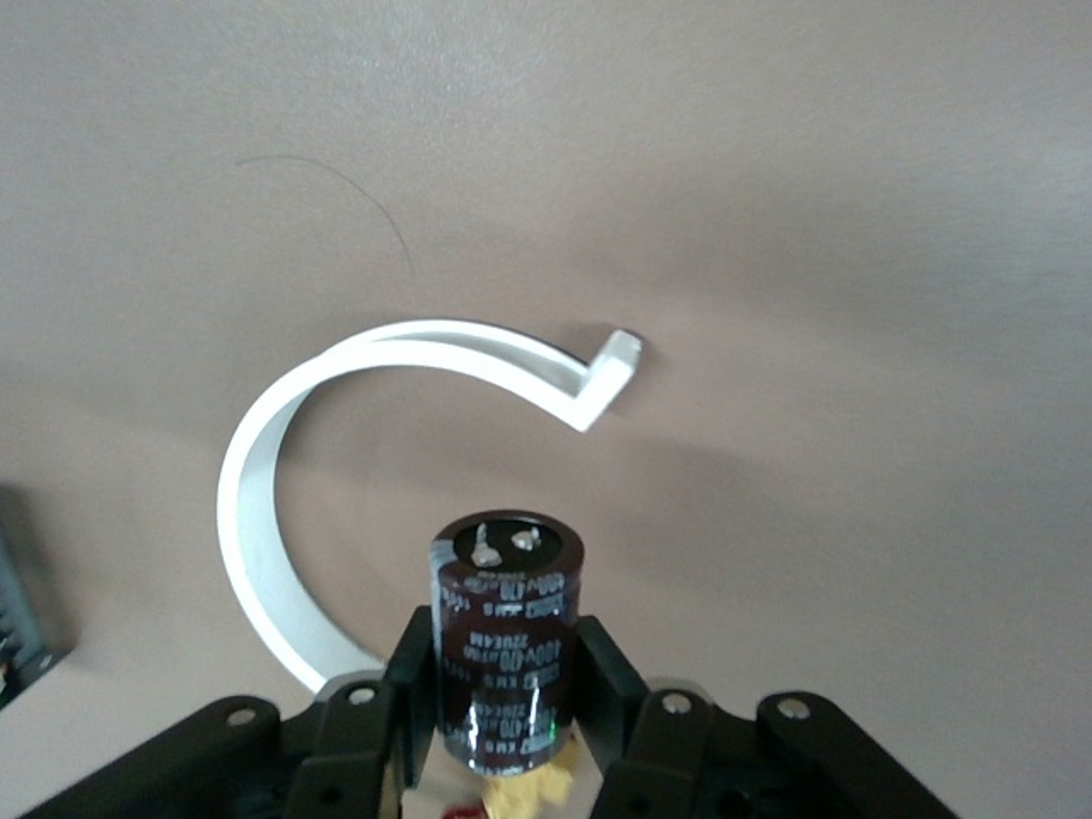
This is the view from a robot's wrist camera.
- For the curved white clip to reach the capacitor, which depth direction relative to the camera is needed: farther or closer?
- Closer
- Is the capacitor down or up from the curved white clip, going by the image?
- Down
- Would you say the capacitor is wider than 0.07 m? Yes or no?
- No
